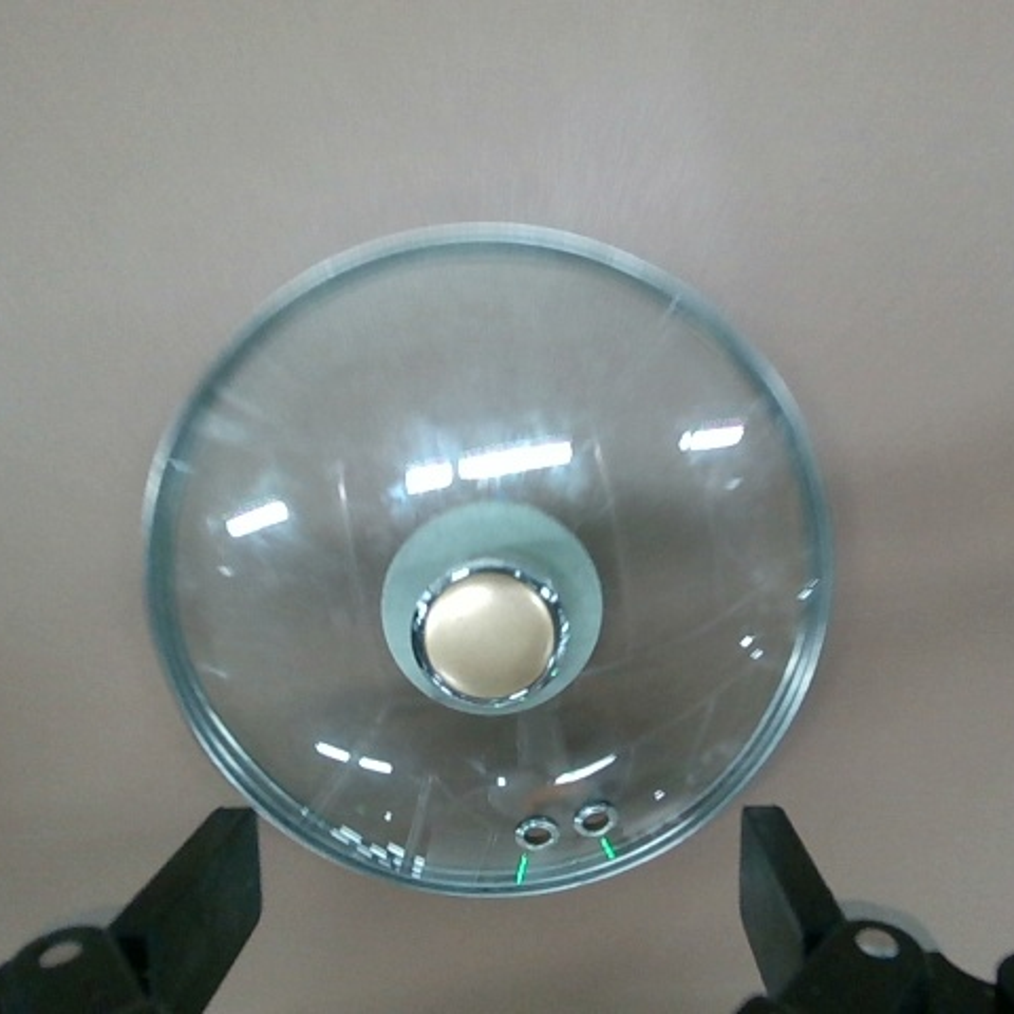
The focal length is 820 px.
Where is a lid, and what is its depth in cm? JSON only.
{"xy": [489, 527], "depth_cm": 25.1}
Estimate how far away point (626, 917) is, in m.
0.313
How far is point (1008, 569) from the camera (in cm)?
29.8
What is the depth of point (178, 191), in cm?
26.5
